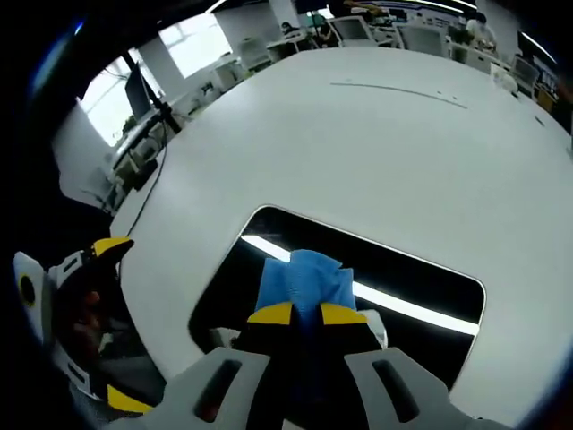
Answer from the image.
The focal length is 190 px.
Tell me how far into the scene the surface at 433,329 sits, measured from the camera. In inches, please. 3.5in.
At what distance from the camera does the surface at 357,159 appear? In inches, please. 7.7in.
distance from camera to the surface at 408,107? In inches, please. 8.9in.
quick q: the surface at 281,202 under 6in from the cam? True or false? False.
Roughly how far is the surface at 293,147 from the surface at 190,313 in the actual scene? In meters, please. 0.233m.
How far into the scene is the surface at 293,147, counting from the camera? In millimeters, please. 238mm.
